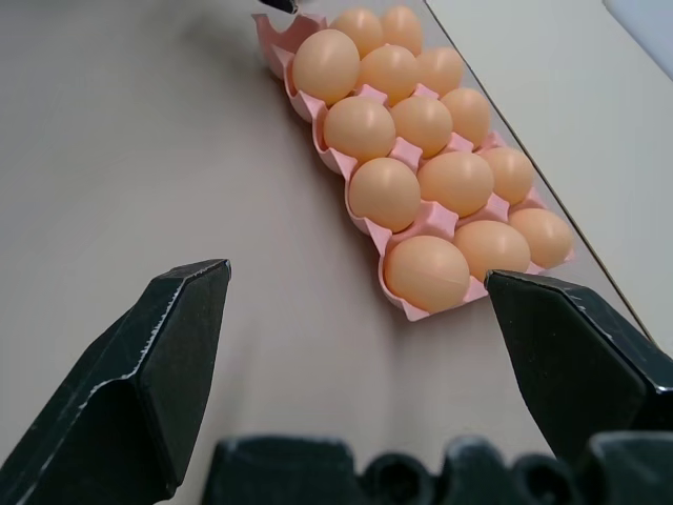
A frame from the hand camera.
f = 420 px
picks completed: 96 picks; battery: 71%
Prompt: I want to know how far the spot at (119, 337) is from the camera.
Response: Around 6.2 centimetres.

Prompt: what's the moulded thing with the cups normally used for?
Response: It's normally used to hold and protect eggs during storage or transport.

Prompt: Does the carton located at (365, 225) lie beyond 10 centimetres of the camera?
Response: Yep.

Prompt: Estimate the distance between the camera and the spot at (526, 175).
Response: Around 25.7 centimetres.

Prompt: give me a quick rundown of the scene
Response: A pink tray filled with light brown eggs sits on a smooth pale grey surface, near its edge. Two black gripper fingers reach in from the lower left and right, with more dark gripper parts along the bottom.

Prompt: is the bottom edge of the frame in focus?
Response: No, the dark gripper parts along the bottom edge are blurry.

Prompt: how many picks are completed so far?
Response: 96 picks are completed.

